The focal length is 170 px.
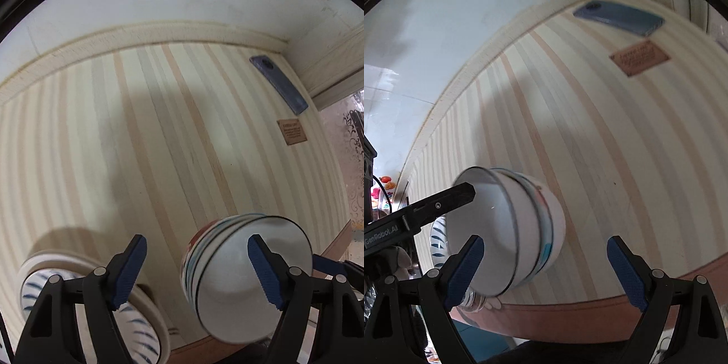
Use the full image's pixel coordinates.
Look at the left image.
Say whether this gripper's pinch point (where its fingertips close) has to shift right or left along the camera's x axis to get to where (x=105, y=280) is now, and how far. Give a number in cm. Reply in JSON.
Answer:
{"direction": "left", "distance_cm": 5.0}

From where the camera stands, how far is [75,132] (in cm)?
17.4

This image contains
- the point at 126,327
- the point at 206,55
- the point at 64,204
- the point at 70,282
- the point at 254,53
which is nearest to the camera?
the point at 70,282

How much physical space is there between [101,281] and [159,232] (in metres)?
0.111

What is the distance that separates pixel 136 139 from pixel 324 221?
1.111 ft

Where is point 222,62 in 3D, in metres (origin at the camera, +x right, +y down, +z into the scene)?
(0.064, -0.205, 0.238)

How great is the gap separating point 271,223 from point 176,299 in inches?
5.59

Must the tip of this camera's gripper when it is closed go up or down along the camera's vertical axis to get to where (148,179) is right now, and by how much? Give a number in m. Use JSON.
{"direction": "up", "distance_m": 0.044}

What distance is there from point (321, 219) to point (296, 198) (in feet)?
0.290

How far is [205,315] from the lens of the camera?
8.5cm

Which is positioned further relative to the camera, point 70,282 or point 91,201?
point 91,201

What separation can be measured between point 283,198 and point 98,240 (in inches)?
9.72

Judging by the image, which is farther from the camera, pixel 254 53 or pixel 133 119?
pixel 254 53

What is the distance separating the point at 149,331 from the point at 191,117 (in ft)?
0.811

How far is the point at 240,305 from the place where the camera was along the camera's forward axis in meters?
0.097

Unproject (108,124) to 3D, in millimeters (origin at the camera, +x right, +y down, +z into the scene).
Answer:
(-88, -68, 184)

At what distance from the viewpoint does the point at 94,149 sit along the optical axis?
0.177 meters

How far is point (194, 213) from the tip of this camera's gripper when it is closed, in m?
0.060

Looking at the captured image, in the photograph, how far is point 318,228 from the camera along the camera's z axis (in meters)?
0.225

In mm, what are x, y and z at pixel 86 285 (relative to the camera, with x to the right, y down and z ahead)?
(-48, 49, 63)

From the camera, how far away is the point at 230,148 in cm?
21.1

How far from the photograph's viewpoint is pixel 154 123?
19.6 cm

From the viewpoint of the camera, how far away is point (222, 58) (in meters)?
0.240

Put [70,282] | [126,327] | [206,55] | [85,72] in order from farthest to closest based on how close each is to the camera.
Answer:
[206,55], [85,72], [126,327], [70,282]

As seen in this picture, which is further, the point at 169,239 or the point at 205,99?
the point at 205,99

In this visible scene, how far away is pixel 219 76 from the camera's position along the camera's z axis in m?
0.230

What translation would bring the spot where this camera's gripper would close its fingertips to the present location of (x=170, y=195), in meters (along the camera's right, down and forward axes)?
(-0.024, -0.026, 0.058)
